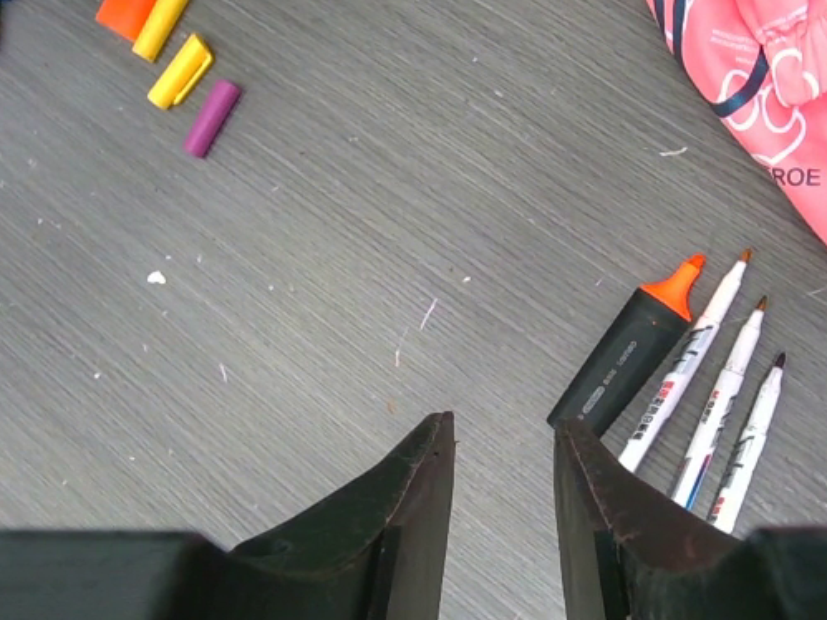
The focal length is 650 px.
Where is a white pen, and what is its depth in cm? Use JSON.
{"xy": [703, 335], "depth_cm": 28.1}
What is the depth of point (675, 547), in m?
0.075
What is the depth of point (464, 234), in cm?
31.3
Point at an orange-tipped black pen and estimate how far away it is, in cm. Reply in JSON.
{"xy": [655, 319], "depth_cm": 27.9}
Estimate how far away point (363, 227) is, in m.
0.323
